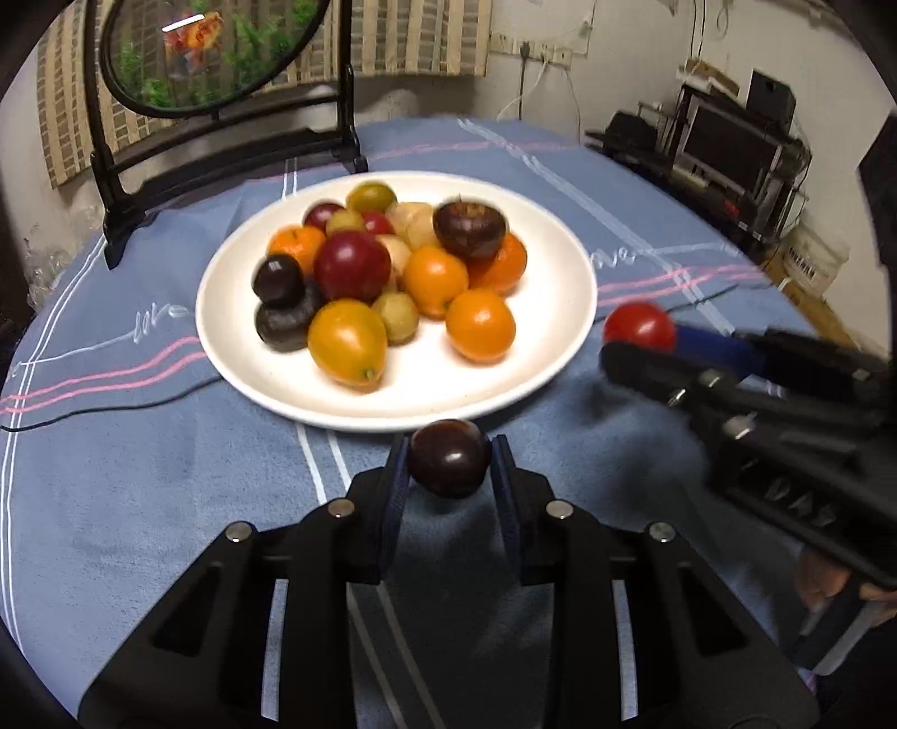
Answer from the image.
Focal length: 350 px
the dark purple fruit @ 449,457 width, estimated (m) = 0.03
